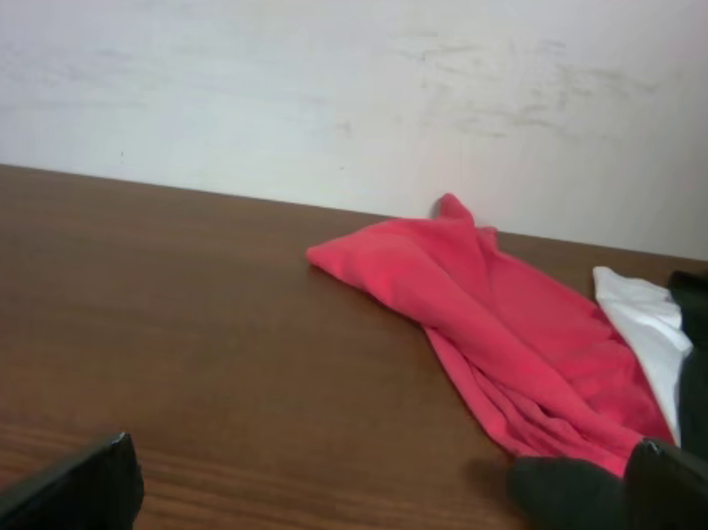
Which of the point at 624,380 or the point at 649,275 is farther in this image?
the point at 649,275

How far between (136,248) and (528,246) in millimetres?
419

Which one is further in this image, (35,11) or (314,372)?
(35,11)

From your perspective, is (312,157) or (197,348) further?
(312,157)

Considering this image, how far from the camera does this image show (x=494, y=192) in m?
0.602

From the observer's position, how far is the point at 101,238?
1.705 ft

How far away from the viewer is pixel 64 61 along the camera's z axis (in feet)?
1.958

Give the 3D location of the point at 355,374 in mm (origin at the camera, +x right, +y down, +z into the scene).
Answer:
(2, 79, 373)

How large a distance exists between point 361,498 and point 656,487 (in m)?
0.224

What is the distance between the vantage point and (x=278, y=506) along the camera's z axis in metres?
0.274

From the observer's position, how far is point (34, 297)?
16.72 inches

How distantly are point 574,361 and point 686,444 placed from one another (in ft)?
0.335

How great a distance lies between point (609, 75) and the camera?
52.4 cm

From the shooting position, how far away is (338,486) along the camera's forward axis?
0.945 ft

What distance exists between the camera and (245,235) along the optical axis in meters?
0.554

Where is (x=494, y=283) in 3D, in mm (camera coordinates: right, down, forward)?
(136, 18, 493)

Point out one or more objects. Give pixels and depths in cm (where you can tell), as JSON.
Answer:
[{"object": "white shirt", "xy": [648, 340], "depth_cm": 40.2}, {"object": "orange-red shirt", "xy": [517, 331]}]

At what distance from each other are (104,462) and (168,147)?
1.965ft
